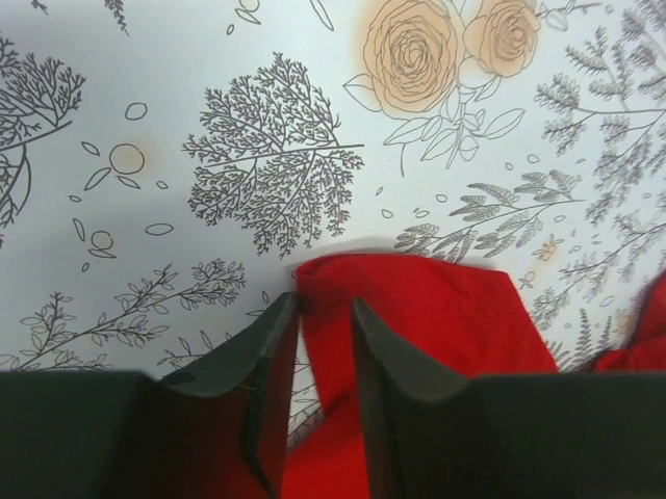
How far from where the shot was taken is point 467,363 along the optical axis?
0.18m

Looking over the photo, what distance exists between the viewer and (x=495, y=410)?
1.24 inches

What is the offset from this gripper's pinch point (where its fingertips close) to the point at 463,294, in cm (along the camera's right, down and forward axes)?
(6.0, 0.0, 2.3)

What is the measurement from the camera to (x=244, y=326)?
0.15 m

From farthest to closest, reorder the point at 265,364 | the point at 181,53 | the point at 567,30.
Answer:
the point at 567,30 > the point at 181,53 > the point at 265,364

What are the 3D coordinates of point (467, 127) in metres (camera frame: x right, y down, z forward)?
(0.055, -0.048, 0.156)

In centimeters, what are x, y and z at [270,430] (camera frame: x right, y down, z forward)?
(-1.2, 3.8, 8.8)

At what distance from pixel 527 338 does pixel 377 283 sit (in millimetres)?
86

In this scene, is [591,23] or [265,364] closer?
[265,364]

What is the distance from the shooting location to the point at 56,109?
107 mm

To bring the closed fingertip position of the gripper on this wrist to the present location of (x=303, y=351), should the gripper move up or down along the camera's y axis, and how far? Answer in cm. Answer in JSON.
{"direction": "down", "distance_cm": 2.1}

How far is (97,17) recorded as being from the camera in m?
0.10

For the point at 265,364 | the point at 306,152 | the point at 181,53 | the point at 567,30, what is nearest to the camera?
the point at 265,364

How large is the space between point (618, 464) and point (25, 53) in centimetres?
13.6

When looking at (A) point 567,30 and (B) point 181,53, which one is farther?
(A) point 567,30

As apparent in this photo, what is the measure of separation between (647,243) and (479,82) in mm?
153

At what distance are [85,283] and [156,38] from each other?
0.243 ft

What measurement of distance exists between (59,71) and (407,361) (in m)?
0.11

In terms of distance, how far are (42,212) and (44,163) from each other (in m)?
0.01

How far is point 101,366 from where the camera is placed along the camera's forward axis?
134 mm

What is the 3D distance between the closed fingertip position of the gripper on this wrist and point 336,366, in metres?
0.03

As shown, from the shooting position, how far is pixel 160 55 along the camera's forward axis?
112 mm

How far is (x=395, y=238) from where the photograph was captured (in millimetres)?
160

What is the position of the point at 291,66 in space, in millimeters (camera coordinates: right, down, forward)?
(-10, -58, 125)

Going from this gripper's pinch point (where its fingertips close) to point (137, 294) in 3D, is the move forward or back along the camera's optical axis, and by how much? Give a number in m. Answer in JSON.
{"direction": "back", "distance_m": 0.019}

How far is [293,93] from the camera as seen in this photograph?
0.13 meters
